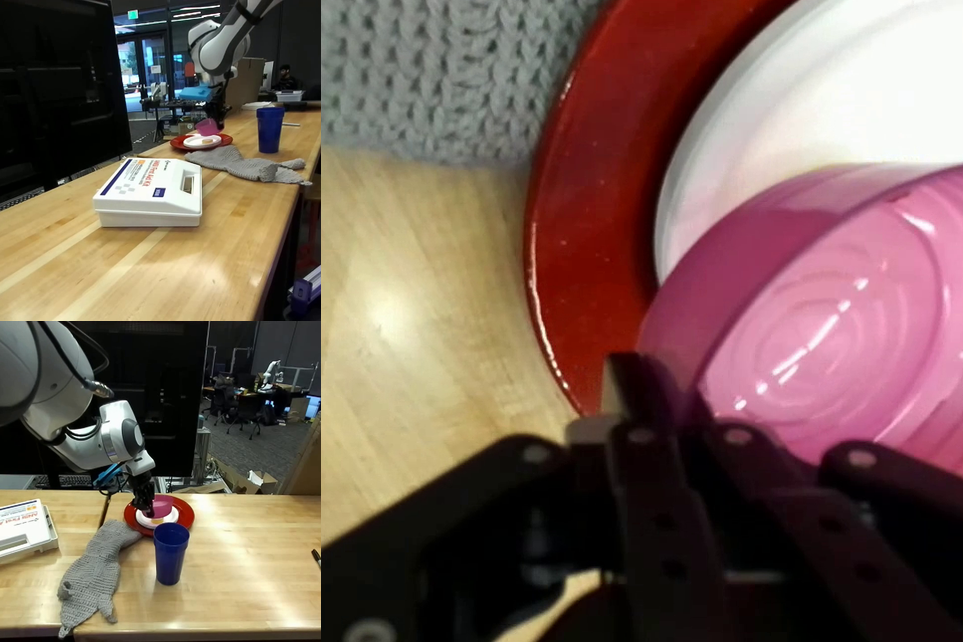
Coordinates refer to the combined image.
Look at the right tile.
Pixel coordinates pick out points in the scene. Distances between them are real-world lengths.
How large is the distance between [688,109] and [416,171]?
0.083 metres

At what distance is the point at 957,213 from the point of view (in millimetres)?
190

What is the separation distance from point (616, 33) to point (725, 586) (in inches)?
5.48

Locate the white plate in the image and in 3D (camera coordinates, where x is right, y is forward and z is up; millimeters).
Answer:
[953, 84], at (87, 227, 68)

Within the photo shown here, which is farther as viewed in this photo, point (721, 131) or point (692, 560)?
point (721, 131)

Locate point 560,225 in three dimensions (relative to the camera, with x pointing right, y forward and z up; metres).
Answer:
(-0.024, 0.212, 0.028)

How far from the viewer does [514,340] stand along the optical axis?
26.6 centimetres

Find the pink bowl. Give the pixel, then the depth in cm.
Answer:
(834, 341), 20.8 cm

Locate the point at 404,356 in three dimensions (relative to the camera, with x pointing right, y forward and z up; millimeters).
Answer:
(-88, 261, -13)

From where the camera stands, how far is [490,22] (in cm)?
18.1

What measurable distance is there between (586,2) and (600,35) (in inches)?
0.46

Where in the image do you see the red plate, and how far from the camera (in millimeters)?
[592,251], 224 millimeters

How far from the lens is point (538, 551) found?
12.0 cm

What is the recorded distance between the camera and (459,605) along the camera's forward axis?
0.099 meters

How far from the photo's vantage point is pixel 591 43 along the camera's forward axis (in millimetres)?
181

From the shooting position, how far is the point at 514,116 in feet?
0.620

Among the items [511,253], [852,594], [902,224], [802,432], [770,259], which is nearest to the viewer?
[852,594]

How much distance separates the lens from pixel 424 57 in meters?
0.173

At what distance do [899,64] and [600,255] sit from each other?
98mm

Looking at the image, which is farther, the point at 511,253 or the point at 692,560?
the point at 511,253
